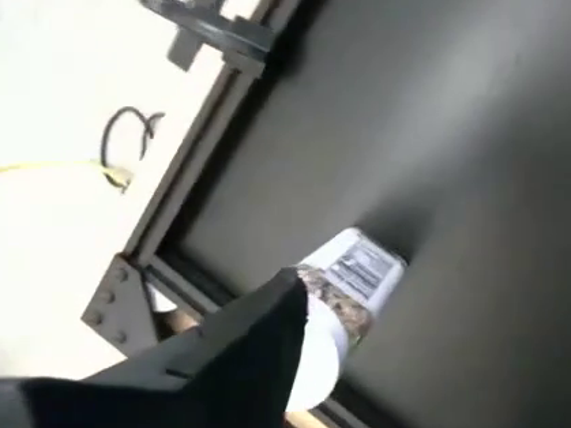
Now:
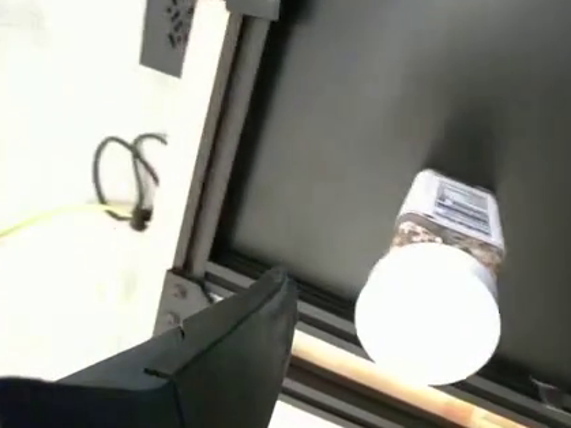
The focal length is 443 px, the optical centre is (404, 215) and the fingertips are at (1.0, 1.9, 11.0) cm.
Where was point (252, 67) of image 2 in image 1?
[230, 111]
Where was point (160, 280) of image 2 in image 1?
[109, 260]
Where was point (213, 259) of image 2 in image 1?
[158, 254]
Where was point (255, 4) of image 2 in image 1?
[244, 63]
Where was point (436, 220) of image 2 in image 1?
[326, 275]
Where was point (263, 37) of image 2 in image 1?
[246, 89]
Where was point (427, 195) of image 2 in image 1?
[335, 252]
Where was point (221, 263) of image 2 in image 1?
[164, 259]
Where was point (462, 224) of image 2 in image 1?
[349, 284]
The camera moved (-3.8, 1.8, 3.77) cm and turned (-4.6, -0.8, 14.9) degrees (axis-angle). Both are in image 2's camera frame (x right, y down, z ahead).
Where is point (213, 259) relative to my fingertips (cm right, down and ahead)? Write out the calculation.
Same point in image 1: (158, 254)
Lens distortion: small
Without the rotation = (158, 254) rotated by (4.6, 0.8, -14.9) degrees = (182, 279)
Parallax in x = 182 - 213 = -31 px
Pixels from centre = 182 - 404 = -222 px
Depth = (focal length * move right - pixels from centre * move ahead) / parallax = (443 * (-3.8) - (-222) * 3.77) / (-31) = (-1683.4 - (-836.94)) / (-31) = -846.46 / (-31) = 27.3 cm
Right of the camera = (x - centre x) * depth / focal length = (213 - 404) * 27.3 / 443 = -11.8 cm
Down from the camera = (y - centre y) * depth / focal length = (259 - 215) * 27.3 / 443 = 2.7 cm
From the fingertips = (right, down, depth) - fingertips = (-11.8, 2.7, 27.3) - (1.0, 1.9, 11.0) = (-12.8, 0.8, 16.3) cm
Between the fingers? no
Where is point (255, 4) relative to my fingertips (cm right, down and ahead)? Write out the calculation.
Same point in image 1: (244, 63)
Lens distortion: small
Without the rotation = (244, 63) rotated by (4.6, 0.8, -14.9) degrees = (208, 71)
Parallax in y = 71 - 4 = 67 px
Pixels from centre = 71 - 215 = -144 px
Depth = (focal length * move down - pixels from centre * move ahead) / parallax = (443 * 1.8 - (-144) * 3.77) / 67 = (797.4 - (-542.88)) / 67 = 1340.28 / 67 = 20.0 cm
Right of the camera = (x - centre x) * depth / focal length = (255 - 404) * 20.0 / 443 = -6.7 cm
Down from the camera = (y - centre y) * depth / focal length = (4 - 215) * 20.0 / 443 = -9.5 cm
From the fingertips = (right, down, depth) - fingertips = (-6.7, -9.5, 20.0) - (1.0, 1.9, 11.0) = (-7.7, -11.4, 9.0) cm
Between the fingers? no
